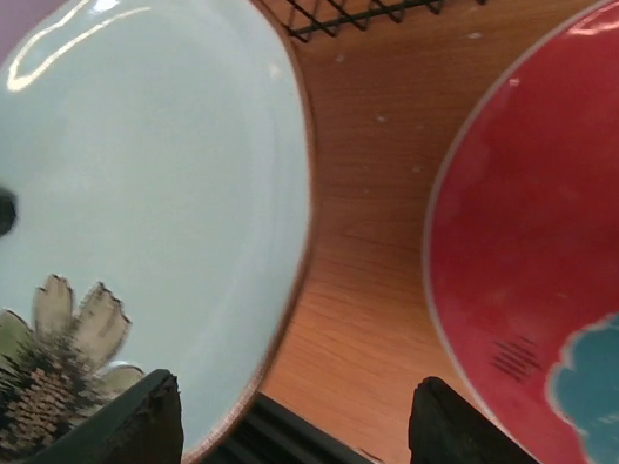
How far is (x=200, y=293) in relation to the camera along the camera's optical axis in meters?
0.15

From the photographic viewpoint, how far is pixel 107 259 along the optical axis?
181 millimetres

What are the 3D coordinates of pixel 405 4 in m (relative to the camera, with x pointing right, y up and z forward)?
(0.064, 0.152, 0.309)

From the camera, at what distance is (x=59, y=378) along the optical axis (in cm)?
17.6

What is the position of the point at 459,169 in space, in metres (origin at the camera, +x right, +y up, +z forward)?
(0.076, 0.031, 0.235)

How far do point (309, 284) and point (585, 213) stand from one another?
172 mm

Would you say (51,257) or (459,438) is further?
(51,257)

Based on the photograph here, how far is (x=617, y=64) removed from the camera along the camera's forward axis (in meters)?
0.21

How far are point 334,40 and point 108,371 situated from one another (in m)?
0.29

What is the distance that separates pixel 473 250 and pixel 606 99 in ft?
0.29

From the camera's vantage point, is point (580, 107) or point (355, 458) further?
point (355, 458)

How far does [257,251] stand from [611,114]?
17.5 cm

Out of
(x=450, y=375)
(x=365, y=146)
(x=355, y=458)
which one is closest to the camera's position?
(x=450, y=375)

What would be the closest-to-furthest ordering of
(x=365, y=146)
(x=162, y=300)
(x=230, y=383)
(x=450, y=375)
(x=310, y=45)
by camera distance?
1. (x=230, y=383)
2. (x=162, y=300)
3. (x=450, y=375)
4. (x=365, y=146)
5. (x=310, y=45)

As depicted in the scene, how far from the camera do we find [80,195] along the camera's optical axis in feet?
0.64

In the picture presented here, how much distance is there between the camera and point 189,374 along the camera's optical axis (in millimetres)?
143

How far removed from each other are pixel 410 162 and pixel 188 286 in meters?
0.18

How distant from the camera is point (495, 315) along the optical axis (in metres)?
0.22

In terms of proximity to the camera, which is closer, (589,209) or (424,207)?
(589,209)

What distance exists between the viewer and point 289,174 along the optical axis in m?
0.13

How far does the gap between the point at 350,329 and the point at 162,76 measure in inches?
7.25

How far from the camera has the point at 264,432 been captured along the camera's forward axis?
1.038 feet

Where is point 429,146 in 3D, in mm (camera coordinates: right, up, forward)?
(72, 52, 280)
